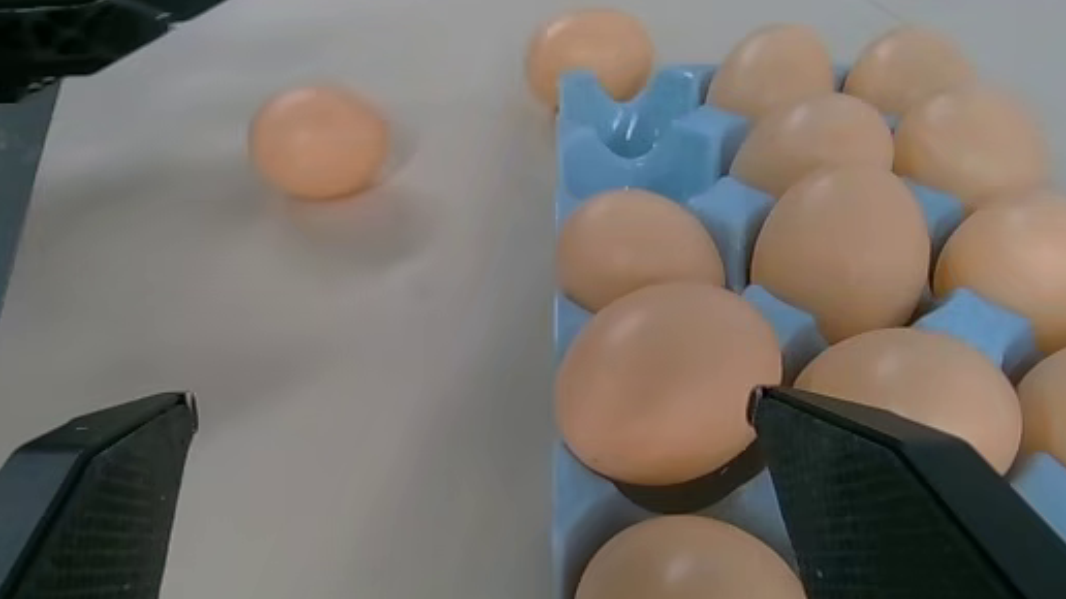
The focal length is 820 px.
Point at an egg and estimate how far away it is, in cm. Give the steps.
Position in the image: (841, 253)
Opposite edges: (781, 196), (918, 302)
Apparent span = √((918 - 781)² + (302 - 196)²) = 173 px
Actual span ≈ 4.3 cm
Distance from the camera = focal length × actual span / apparent span = 820 × 4.3 / 173 = 20.4 cm
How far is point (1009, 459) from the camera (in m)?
0.159
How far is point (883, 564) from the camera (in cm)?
7.5
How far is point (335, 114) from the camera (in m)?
0.290
